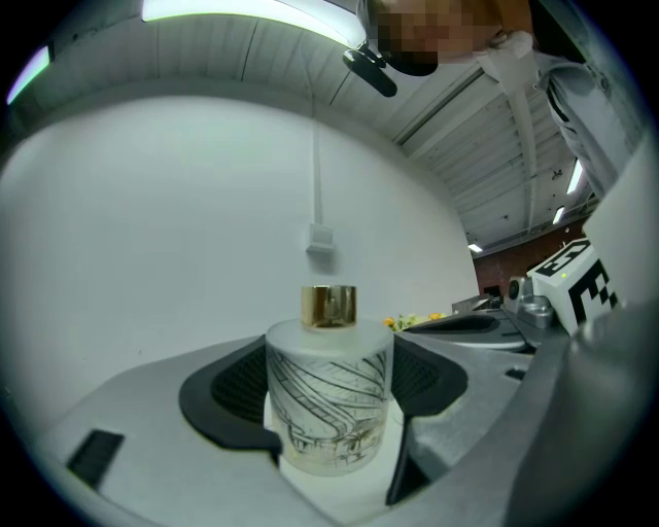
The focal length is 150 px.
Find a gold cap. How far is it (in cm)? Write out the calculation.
Pixel: (327, 307)
Edges: (328, 285), (328, 327)
Size in pixels = 327 - 285 = 42 px
Actual size ≈ 2.1 cm
Distance from the camera = focal length · actual size / size in pixels = 150 · 2.1 / 42 = 7.5 cm
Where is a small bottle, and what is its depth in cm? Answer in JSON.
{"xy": [331, 401], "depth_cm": 5.7}
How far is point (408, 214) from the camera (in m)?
0.880
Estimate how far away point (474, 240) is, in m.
2.884
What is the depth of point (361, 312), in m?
0.524
